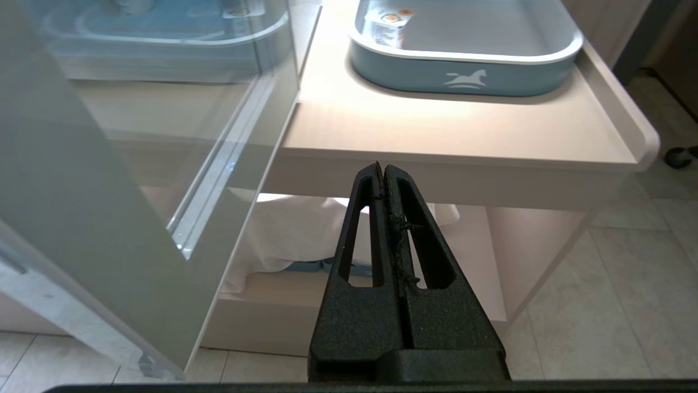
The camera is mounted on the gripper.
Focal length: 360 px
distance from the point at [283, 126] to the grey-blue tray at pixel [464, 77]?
260 mm.
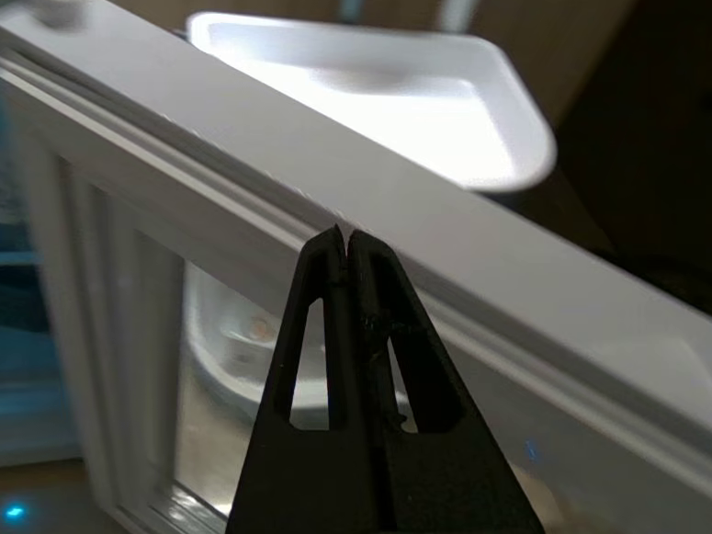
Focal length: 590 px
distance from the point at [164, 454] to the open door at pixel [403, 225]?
325 mm.
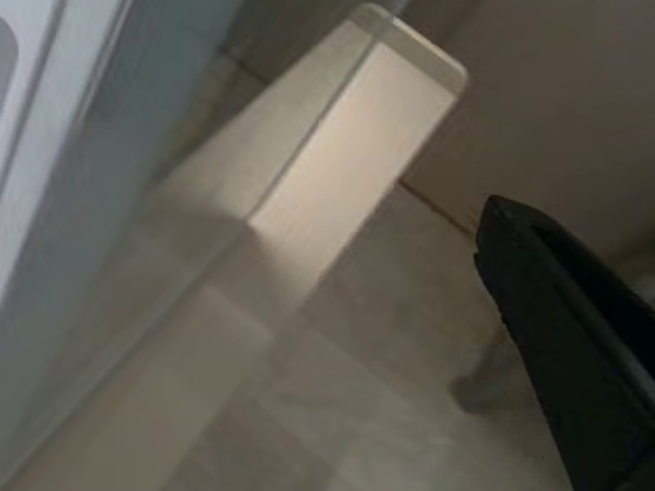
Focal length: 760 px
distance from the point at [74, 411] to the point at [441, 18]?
1803 mm.
